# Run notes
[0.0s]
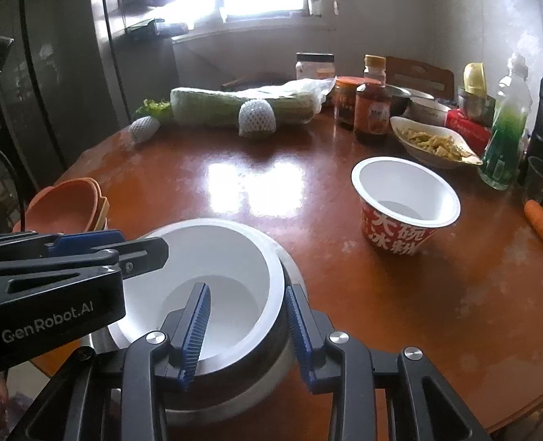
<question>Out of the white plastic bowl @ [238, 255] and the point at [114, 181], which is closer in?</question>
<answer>the white plastic bowl @ [238, 255]</answer>
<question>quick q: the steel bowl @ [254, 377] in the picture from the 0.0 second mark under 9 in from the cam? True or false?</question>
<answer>true</answer>
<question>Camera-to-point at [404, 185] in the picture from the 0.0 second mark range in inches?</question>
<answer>9.6 in</answer>
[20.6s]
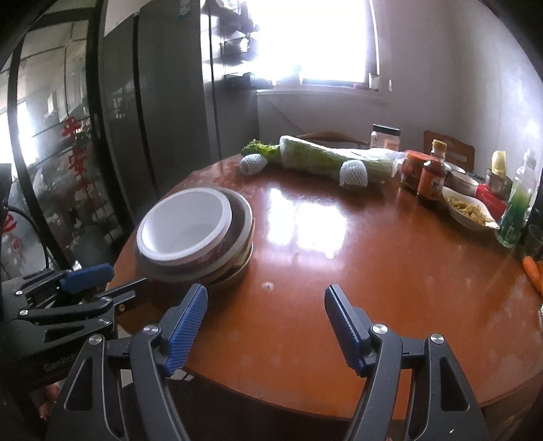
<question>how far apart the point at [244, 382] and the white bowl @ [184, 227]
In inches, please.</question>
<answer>7.9 in</answer>
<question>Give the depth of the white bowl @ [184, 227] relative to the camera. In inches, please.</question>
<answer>10.3 in</answer>
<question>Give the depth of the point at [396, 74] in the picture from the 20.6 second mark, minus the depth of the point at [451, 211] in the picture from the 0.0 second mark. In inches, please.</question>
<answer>27.7 in</answer>
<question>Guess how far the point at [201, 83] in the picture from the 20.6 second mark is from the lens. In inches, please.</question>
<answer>29.0 in</answer>
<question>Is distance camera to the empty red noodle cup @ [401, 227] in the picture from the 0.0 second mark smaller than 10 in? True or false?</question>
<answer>true</answer>
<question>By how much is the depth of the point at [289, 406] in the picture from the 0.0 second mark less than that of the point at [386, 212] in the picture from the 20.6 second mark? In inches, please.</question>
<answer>9.1 in</answer>
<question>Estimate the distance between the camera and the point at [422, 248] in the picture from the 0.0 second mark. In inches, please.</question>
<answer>8.5 in</answer>
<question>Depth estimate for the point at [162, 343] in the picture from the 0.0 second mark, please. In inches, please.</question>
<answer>2.8 in</answer>
